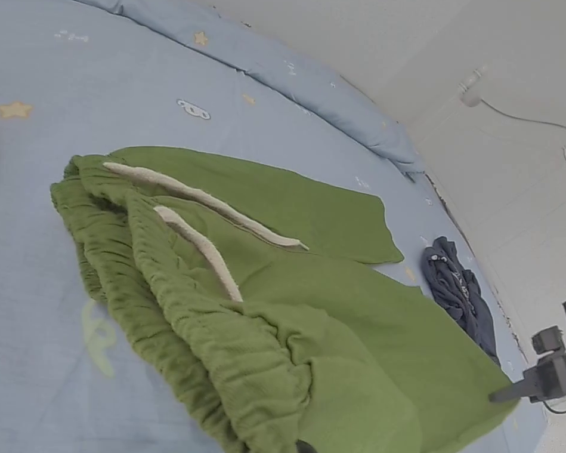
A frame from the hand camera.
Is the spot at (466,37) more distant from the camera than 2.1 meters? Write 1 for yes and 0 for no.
0
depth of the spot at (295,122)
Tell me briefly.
Estimated at 0.676 meters.
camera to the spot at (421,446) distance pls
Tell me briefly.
Close to 0.253 meters.
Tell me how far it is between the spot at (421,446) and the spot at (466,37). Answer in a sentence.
I'd say 1.989 meters.
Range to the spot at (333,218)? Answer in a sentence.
The spot at (333,218) sits about 0.433 meters away.
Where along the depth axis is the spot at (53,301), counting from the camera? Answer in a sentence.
The spot at (53,301) sits about 0.160 meters away.
